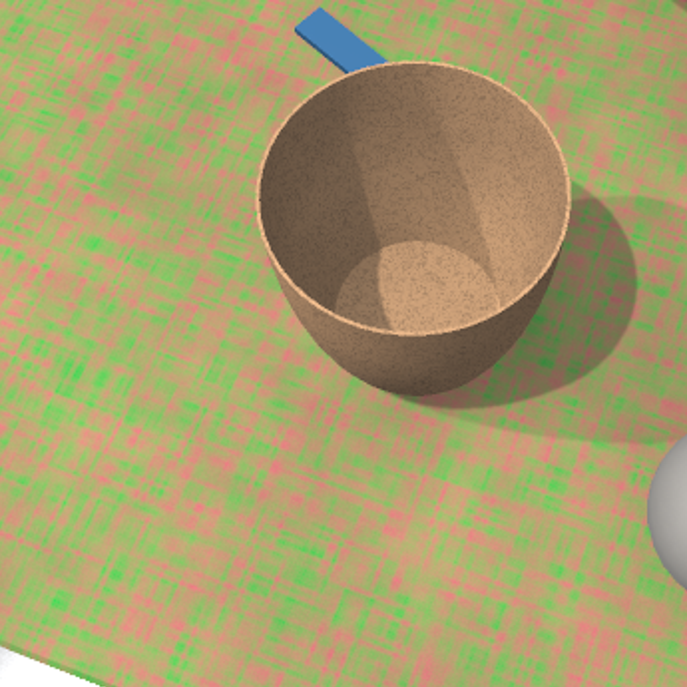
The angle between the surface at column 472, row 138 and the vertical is 6 deg.
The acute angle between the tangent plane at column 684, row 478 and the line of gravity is 38 deg.
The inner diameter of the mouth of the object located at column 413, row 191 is 89 millimetres.
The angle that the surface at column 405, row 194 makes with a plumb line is 15 deg.
